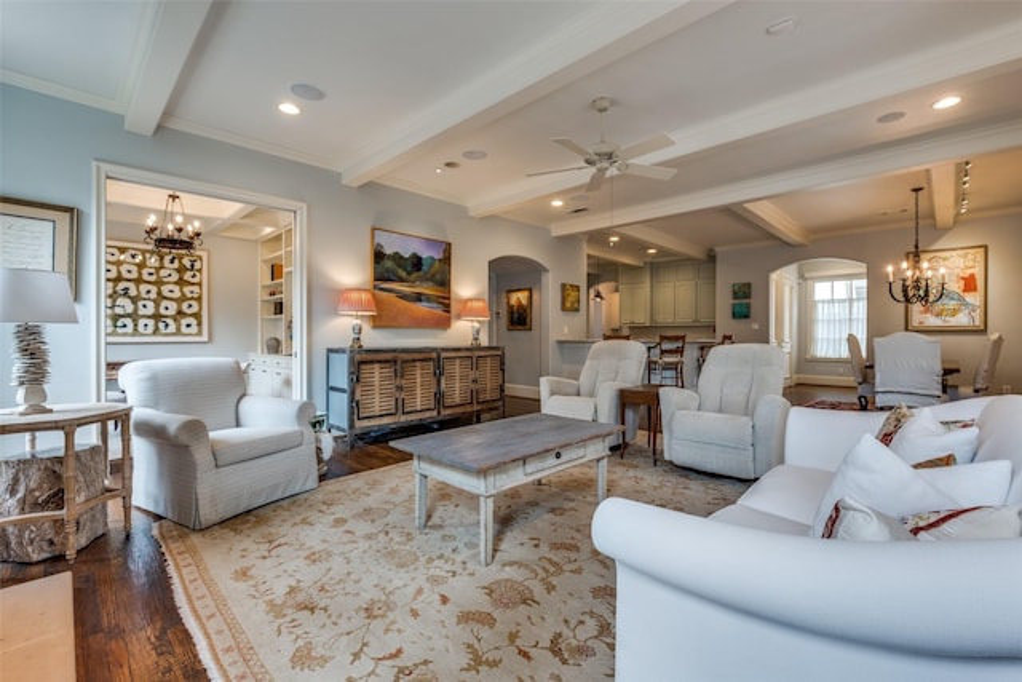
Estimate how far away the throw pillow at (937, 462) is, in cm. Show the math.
Edge pixels: (912, 467), (956, 457)
Real size ≈ 12.9 cm
Apparent size = sqrt((956 - 912)^2 + (467 - 457)^2) = 45 px
Focal length ≈ 460 px
Depth = focal length * real size / apparent size = 460 * 12.9 / 45 = 131.9 cm
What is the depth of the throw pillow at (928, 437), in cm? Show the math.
Edge pixels: (892, 440), (978, 439)
Real size ≈ 26.5 cm
Apparent size = sqrt((978 - 892)^2 + (440 - 439)^2) = 86 px
Depth = focal length * real size / apparent size = 460 * 26.5 / 86 = 141.7 cm
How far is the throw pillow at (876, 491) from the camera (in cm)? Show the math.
Edge pixels: (812, 533), (956, 502)
Real size ≈ 35.4 cm
Apparent size = sqrt((956 - 812)^2 + (533 - 502)^2) = 147 px
Depth = focal length * real size / apparent size = 460 * 35.4 / 147 = 110.8 cm
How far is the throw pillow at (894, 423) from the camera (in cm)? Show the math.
Edge pixels: (906, 406), (879, 441)
Real size ≈ 17.2 cm
Apparent size = sqrt((906 - 879)^2 + (441 - 406)^2) = 44 px
Depth = focal length * real size / apparent size = 460 * 17.2 / 44 = 179.8 cm
